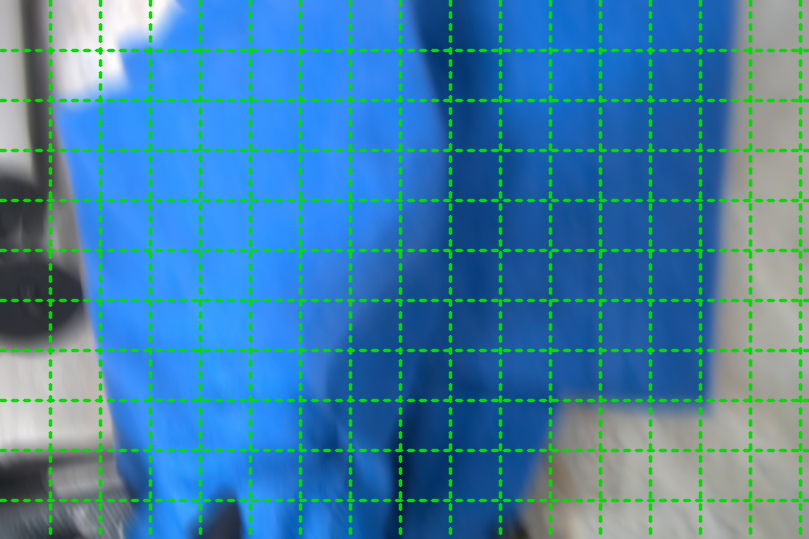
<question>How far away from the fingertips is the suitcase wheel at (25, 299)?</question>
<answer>Around 259 mm.</answer>
